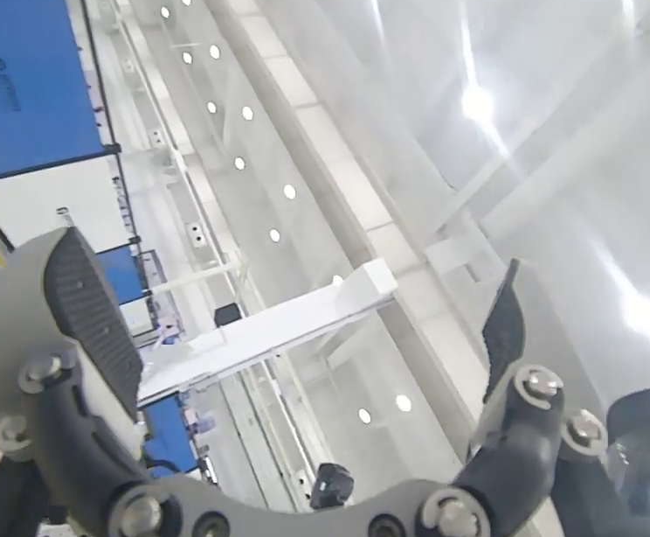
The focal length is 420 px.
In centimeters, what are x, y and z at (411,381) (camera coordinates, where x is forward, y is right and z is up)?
(770.7, 153.7, -201.1)

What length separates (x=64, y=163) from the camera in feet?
9.27

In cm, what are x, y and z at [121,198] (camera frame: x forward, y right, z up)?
(343.8, -174.8, 59.6)

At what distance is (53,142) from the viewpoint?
2630mm

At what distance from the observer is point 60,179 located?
2.94 metres

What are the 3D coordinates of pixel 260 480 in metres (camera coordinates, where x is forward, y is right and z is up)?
(7.861, -1.183, -3.920)

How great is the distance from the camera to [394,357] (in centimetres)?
782.5

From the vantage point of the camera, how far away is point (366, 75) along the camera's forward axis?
23.795 ft

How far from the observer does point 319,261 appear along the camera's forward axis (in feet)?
28.25

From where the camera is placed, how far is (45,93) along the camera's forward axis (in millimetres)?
2299

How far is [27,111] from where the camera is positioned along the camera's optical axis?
2347mm

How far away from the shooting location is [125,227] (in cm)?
382.3
